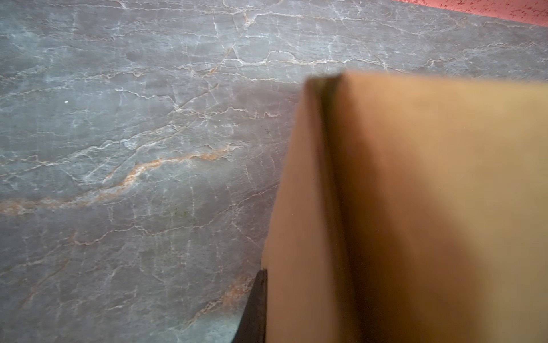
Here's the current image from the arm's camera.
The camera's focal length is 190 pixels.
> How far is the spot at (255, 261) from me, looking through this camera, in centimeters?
Estimated at 14.1 cm.
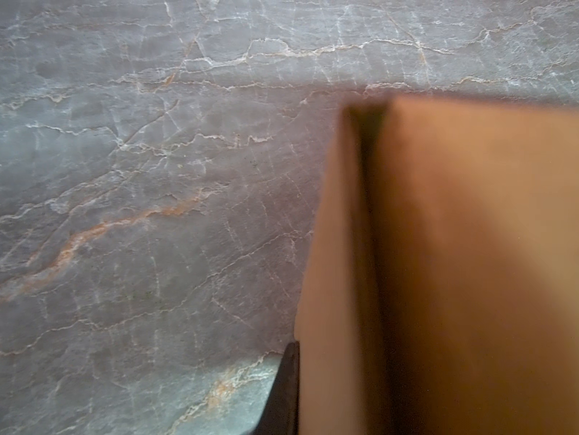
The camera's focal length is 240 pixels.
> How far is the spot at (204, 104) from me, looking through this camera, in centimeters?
Estimated at 17.4 cm.
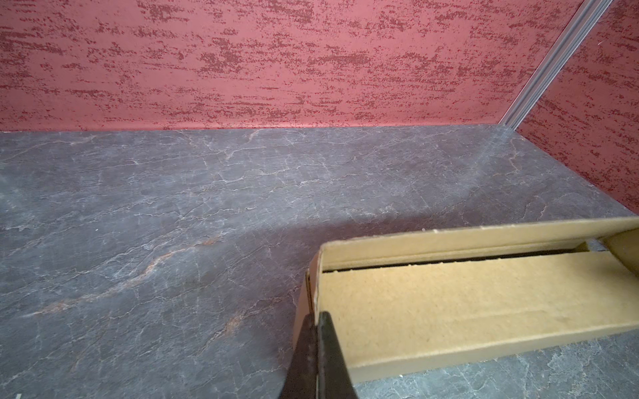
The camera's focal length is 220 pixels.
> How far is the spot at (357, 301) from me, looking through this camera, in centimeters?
Estimated at 12.3 cm.
